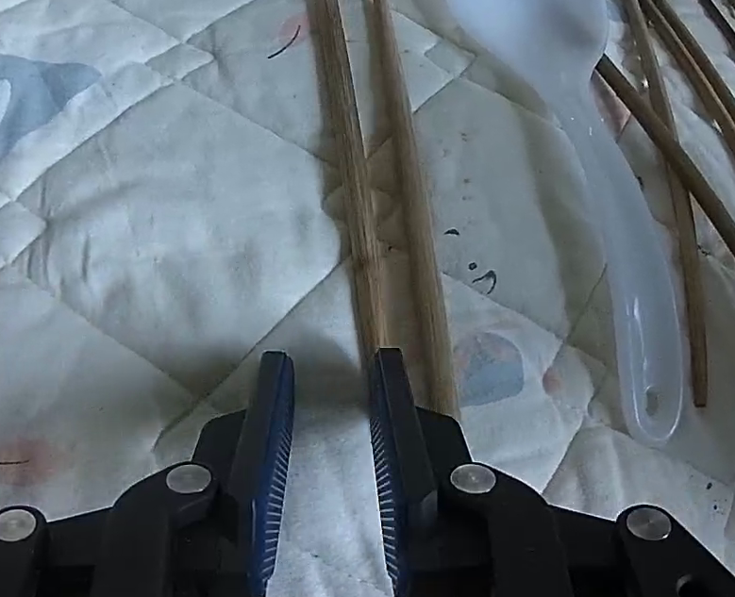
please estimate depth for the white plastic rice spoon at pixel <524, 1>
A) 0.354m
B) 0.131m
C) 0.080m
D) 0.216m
D) 0.216m
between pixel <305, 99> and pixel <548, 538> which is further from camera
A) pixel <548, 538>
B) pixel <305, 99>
B) pixel <305, 99>
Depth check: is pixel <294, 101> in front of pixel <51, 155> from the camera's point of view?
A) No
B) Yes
A) No
